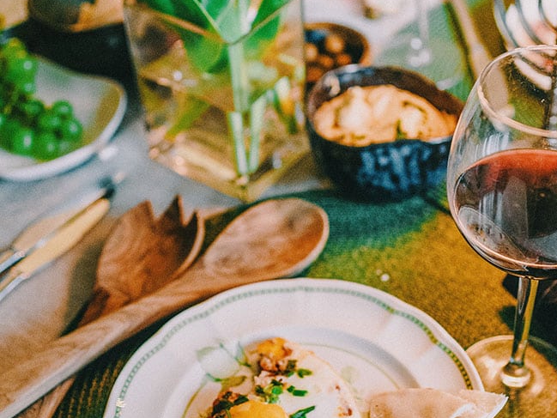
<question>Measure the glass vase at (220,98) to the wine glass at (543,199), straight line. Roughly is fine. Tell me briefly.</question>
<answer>It's about 296 mm.</answer>
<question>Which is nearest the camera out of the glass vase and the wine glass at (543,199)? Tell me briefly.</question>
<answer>That's the wine glass.</answer>
